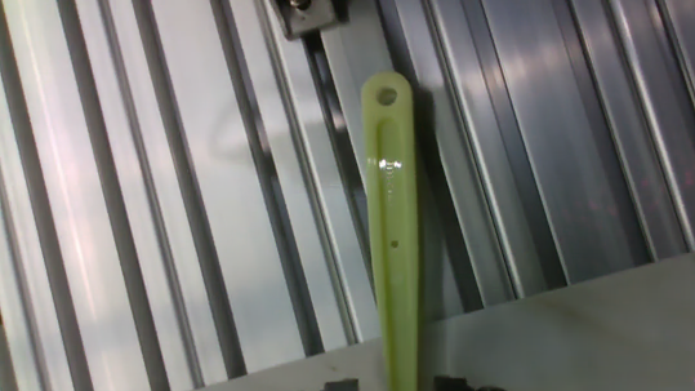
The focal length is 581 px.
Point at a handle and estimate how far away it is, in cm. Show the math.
Position in the image: (393, 232)
Edge pixels: (370, 241), (419, 238)
Apparent size = √((419 − 370)² + (241 − 238)²) = 49 px
Actual size ≈ 2.3 cm
Distance = focal length × actual size ÷ apparent size = 581 × 2.3 ÷ 49 = 27.3 cm
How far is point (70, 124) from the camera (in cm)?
30.0
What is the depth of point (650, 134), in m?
0.269
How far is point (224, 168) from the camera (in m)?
0.290
